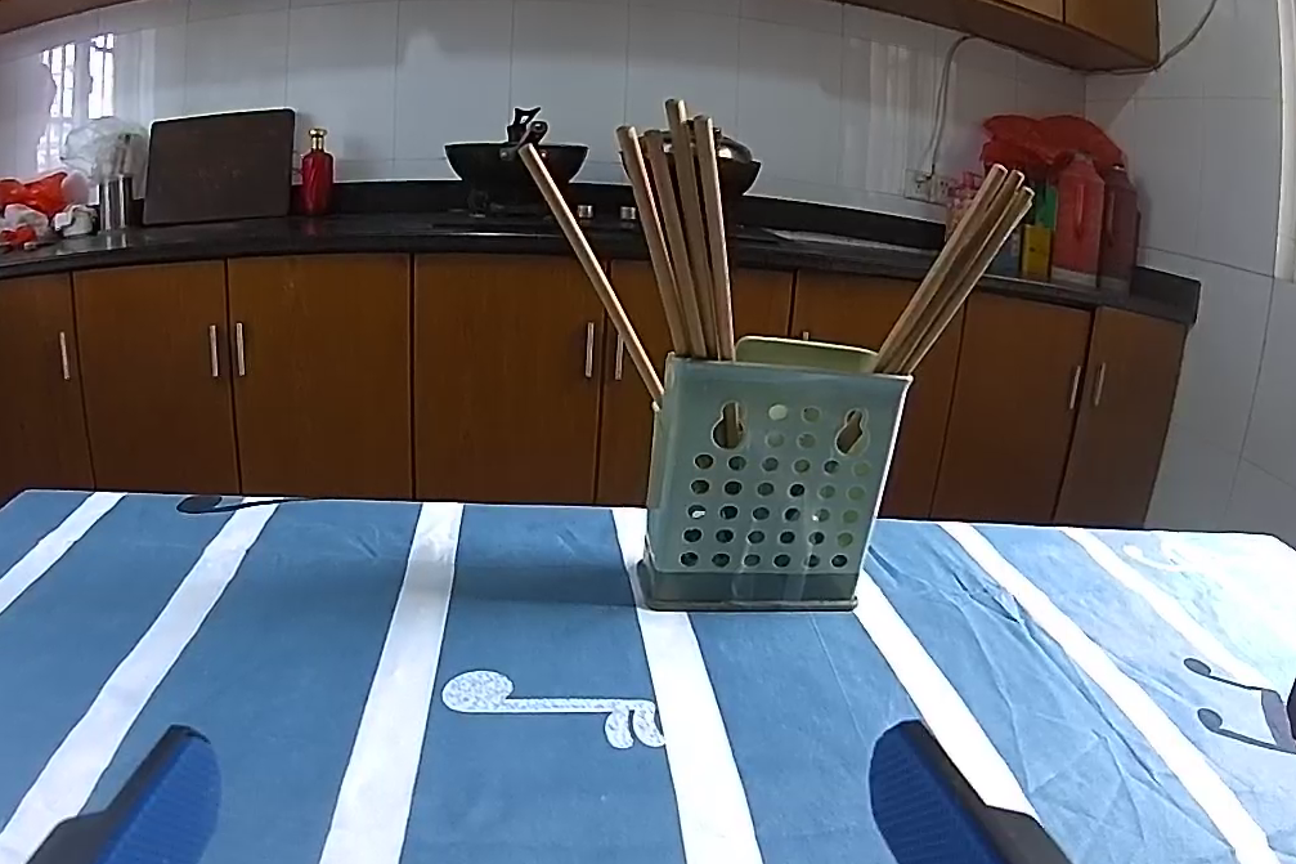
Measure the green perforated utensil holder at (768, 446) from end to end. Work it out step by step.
Physical span ≈ 15.5 cm
Opposite edges: (763, 609), (787, 341)
Span in the image = √((787 − 763)² + (609 − 341)²) = 269 px
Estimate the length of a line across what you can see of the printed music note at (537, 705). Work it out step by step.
Physical span ≈ 10.1 cm
Opposite edges: (443, 688), (659, 729)
Span in the image = √((659 − 443)² + (729 − 688)²) = 220 px
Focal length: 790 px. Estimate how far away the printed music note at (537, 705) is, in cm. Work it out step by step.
Depth = focal length × physical span ÷ span in the image = 790 × 10.1 ÷ 220 = 36.3 cm
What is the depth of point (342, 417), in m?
1.568
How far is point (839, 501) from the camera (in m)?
0.416
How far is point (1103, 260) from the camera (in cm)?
165.9
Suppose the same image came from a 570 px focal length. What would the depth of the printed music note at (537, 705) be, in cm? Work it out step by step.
Depth = focal length × physical span ÷ span in the image = 570 × 10.1 ÷ 220 = 26.2 cm
